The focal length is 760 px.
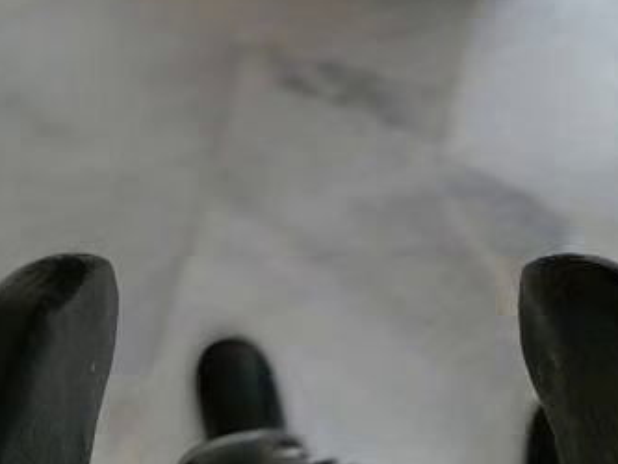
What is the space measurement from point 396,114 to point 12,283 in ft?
2.059

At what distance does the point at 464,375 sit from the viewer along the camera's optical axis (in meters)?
0.666

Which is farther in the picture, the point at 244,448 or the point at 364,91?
the point at 364,91

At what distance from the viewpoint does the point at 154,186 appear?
26.20 inches

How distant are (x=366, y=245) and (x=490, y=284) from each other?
11.4 cm

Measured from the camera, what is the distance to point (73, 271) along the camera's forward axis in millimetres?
88

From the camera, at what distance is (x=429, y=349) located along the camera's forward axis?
26.22 inches

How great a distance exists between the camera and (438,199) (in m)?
0.681

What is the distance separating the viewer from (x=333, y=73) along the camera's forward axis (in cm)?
69.6

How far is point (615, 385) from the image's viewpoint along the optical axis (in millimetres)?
80

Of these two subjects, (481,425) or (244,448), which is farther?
(481,425)

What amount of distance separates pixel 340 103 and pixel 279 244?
14.0 centimetres

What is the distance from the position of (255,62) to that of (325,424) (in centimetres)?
33.0

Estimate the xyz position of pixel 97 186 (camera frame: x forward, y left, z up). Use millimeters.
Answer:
(662, 188, 40)

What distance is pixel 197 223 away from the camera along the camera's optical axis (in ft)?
2.177

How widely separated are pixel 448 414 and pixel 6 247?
1.348 ft

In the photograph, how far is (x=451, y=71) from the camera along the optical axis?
2.297 ft

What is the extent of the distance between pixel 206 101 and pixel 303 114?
8.8 centimetres

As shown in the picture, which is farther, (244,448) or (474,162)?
(474,162)

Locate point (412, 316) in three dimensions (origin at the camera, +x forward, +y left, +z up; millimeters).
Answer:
(668, -90, -73)

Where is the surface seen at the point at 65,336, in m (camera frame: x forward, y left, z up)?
(0.078, 0.025, -0.011)
